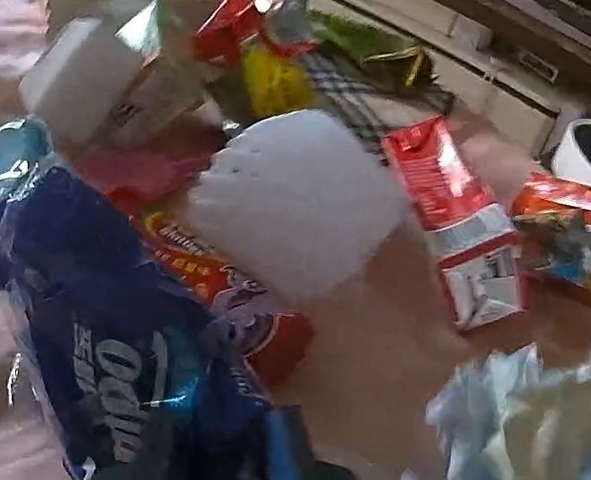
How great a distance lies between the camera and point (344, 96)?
36.3 cm

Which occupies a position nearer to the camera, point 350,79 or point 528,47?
point 350,79

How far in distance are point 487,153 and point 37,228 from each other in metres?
0.290

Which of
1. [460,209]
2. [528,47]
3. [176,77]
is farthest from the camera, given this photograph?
[528,47]

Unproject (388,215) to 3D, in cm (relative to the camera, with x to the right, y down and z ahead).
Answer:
(3.7, -1.0, 21.5)

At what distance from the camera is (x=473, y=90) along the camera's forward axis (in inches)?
46.55

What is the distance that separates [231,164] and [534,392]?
11.4cm

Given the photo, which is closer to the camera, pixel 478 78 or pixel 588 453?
pixel 588 453

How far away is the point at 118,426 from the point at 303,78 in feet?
0.682

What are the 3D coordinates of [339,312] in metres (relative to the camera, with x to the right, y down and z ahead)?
(0.017, 0.027, 0.210)

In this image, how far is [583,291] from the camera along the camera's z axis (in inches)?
9.32

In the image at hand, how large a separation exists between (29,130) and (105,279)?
0.121m

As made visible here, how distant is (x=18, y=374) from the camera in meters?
0.153

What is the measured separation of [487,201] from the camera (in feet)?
0.655

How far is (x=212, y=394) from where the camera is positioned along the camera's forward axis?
120mm

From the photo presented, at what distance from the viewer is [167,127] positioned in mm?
255

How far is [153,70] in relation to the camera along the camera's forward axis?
0.758ft

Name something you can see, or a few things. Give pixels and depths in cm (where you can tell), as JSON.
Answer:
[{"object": "red milk carton", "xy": [459, 224], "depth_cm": 19.9}, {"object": "blue snack bag", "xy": [102, 304], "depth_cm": 12.4}, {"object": "white foam net", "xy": [298, 206]}, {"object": "crumpled snack wrapper", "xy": [566, 224], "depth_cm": 23.9}]
